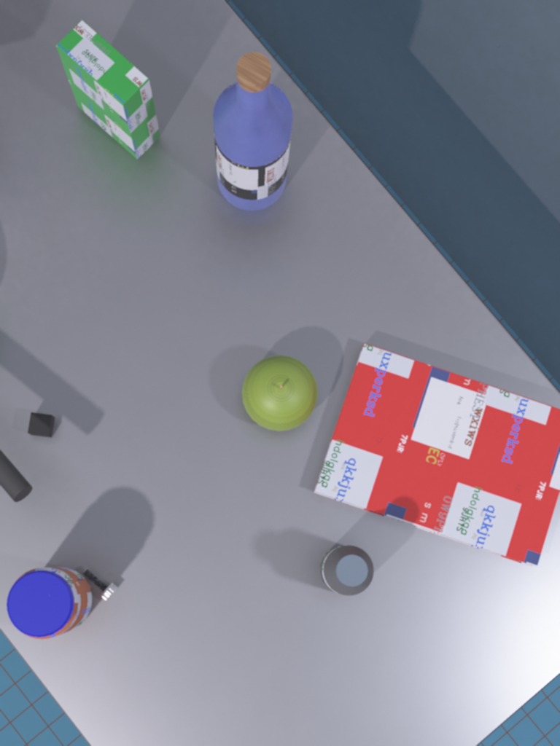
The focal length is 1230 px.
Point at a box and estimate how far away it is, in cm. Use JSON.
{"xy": [109, 89], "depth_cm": 119.5}
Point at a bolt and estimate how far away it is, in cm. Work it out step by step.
Pixel: (100, 585)
Edge pixels: (84, 571), (112, 594)
Size in the image = √((112 - 84)² + (594 - 571)²) = 36 px
Real size ≈ 3.9 cm
Depth = focal length × real size / size in the image = 1230 × 3.9 / 36 = 133.2 cm
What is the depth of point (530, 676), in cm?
128.2
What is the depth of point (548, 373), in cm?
199.5
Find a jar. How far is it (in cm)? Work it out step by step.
Pixel: (49, 602)
Edge pixels: (49, 567), (49, 637)
Size in the image = 637 - 567 = 70 px
Real size ≈ 6.4 cm
Depth = focal length × real size / size in the image = 1230 × 6.4 / 70 = 112.5 cm
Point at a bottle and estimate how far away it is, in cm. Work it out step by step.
Pixel: (346, 570)
Edge pixels: (319, 570), (373, 570)
Size in the image = 373 - 319 = 54 px
Real size ≈ 5.6 cm
Depth = focal length × real size / size in the image = 1230 × 5.6 / 54 = 127.6 cm
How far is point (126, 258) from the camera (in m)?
1.338
